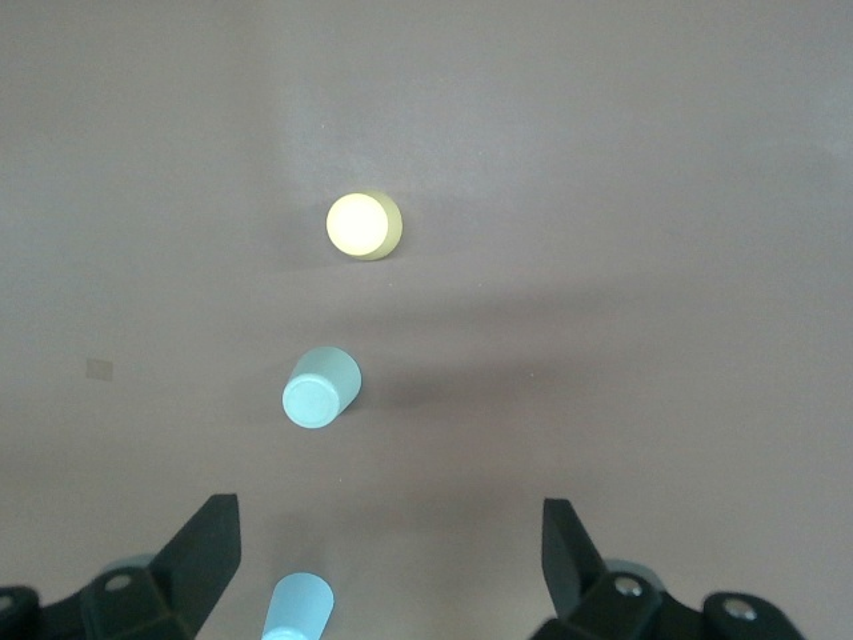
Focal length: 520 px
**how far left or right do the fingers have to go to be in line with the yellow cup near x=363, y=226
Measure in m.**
left 0.047 m

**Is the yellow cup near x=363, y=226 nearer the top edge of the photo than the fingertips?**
yes

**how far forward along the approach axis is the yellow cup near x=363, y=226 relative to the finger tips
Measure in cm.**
about 32.5 cm

